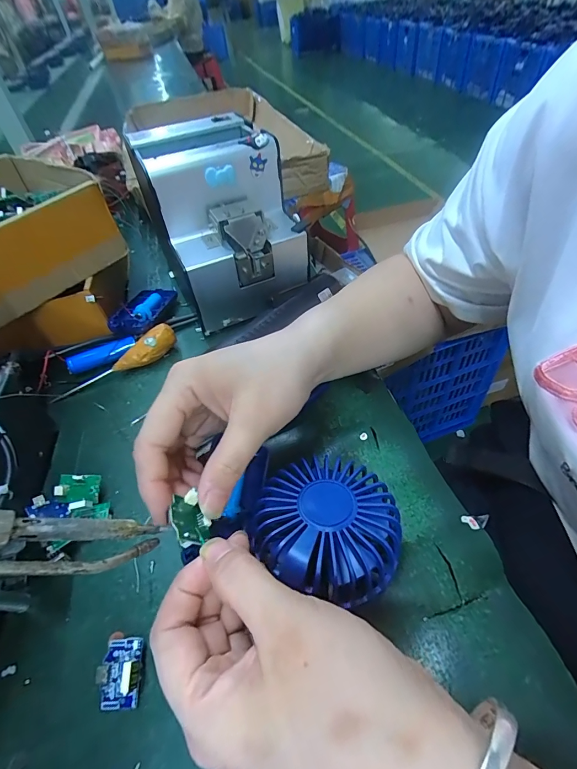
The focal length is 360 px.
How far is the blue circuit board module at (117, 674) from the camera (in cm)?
20.0
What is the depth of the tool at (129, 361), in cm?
35.0
